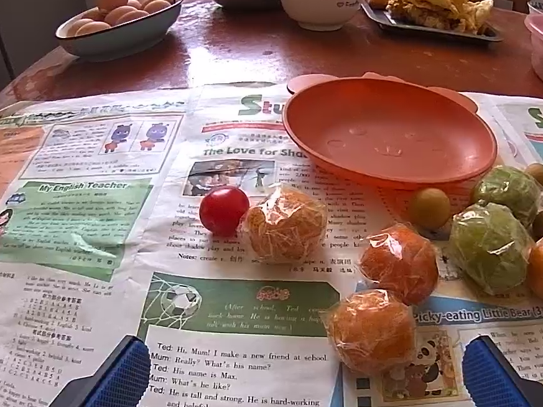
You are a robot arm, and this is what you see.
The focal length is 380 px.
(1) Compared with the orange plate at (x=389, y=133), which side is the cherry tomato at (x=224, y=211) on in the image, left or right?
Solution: left
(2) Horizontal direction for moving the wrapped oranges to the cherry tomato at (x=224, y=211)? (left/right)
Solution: left
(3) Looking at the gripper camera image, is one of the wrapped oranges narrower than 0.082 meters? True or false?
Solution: True
